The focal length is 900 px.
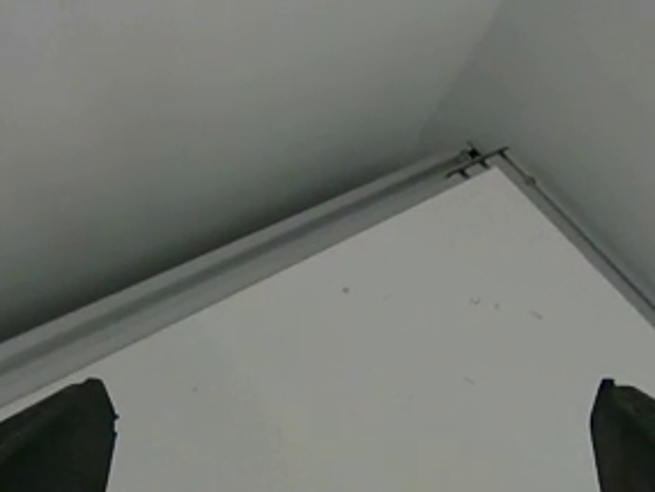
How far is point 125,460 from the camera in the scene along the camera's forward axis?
0.460 meters

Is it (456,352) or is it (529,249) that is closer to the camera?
(456,352)

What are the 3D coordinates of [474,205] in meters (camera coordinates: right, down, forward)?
(0.116, -0.031, 0.701)

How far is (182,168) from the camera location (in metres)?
0.617

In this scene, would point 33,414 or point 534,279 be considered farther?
point 534,279

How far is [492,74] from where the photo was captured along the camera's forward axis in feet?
2.725

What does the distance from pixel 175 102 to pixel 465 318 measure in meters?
0.238

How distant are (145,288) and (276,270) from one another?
84 mm

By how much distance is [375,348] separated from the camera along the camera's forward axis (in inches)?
22.34

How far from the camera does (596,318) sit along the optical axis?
0.667 meters

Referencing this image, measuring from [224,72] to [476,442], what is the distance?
27.8 cm

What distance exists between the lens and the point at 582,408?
600 millimetres

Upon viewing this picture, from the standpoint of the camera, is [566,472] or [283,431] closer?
[283,431]

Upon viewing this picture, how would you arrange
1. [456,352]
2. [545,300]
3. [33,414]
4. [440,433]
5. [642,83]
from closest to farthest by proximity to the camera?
[33,414]
[440,433]
[456,352]
[545,300]
[642,83]

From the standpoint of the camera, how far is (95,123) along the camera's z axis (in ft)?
1.707

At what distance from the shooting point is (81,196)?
55.9cm

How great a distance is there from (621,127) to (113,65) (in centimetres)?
44.8

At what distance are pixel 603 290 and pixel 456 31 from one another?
250 mm

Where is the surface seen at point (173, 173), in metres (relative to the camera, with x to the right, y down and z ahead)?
(-0.102, -0.048, 0.614)

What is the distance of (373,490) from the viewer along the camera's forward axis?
1.635ft

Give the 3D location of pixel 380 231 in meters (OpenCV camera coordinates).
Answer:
(0.038, -0.010, 0.642)

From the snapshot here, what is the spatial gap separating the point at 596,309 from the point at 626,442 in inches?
22.56

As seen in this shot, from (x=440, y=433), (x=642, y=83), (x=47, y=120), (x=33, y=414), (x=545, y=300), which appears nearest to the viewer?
(x=33, y=414)
